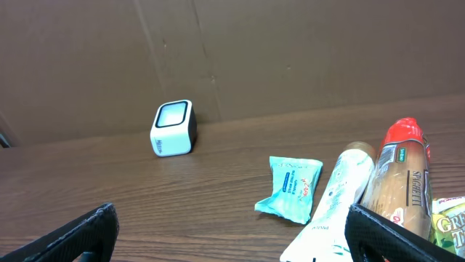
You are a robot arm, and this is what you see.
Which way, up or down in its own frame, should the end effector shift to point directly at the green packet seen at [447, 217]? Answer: Down.
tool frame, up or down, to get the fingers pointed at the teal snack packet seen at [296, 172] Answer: Down.
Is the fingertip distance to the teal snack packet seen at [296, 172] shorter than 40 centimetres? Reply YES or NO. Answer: YES.
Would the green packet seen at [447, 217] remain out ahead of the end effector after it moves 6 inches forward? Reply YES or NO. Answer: NO.
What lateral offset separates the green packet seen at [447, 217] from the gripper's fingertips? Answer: Right 20.9 centimetres.
